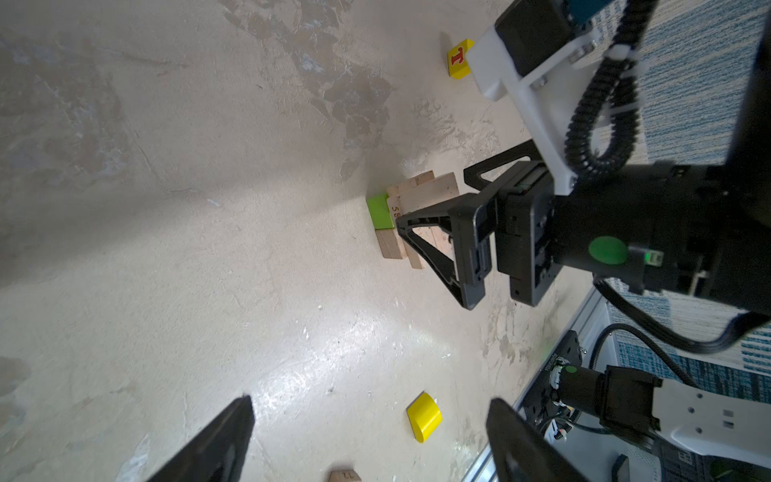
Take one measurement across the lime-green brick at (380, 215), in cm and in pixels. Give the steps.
Physical size ≈ 3.0 cm
Edges: (376, 195), (383, 228)
Size in the image = √((383 - 376)² + (228 - 195)²) = 34 px
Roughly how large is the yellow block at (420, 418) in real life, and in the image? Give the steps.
Physical size ≈ 3.3 cm
Edges: (412, 428), (435, 404)
Size in the image = √((435 - 412)² + (428 - 404)²) = 33 px
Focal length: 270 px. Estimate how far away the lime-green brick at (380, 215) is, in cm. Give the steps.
Distance = focal length × physical size / size in the image = 270 × 3.0 / 34 = 23.8 cm
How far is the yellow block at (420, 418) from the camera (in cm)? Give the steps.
Distance = focal length × physical size / size in the image = 270 × 3.3 / 33 = 27.0 cm
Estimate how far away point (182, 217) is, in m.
0.182
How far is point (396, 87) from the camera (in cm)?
29.4
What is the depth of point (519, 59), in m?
0.134
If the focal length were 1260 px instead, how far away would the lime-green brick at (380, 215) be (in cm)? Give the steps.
Distance = focal length × physical size / size in the image = 1260 × 3.0 / 34 = 111.2 cm
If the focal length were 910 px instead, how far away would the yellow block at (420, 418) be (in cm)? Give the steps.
Distance = focal length × physical size / size in the image = 910 × 3.3 / 33 = 91.0 cm
